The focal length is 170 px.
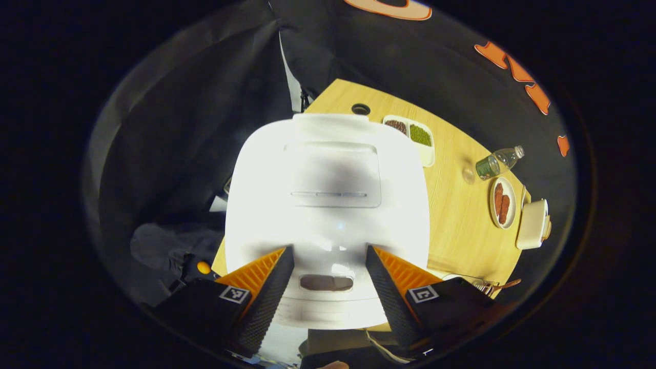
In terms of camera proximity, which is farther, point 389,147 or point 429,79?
point 429,79

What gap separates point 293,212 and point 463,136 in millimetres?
605

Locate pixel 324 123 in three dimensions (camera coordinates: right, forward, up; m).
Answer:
(-0.005, 0.197, 0.090)

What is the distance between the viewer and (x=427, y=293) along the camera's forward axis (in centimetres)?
6.1

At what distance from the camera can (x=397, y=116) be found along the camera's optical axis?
0.415m

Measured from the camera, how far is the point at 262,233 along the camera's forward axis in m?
0.158

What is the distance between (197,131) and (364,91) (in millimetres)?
611

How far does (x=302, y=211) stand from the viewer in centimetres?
16.6

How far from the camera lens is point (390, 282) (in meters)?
0.090

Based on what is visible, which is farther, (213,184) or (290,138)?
(213,184)

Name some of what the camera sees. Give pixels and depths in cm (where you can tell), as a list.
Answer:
- spoon handle (509, 284)
- white rice cooker (328, 195): 17.2 cm

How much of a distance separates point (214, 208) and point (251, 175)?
81.2 cm

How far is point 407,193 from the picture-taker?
0.173 m

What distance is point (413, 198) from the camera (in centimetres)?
17.1

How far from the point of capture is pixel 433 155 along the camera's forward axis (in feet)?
1.217

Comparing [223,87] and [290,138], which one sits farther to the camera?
[223,87]

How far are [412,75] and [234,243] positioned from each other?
688 mm

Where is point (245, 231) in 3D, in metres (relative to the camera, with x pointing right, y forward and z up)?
(-0.091, 0.157, -0.058)
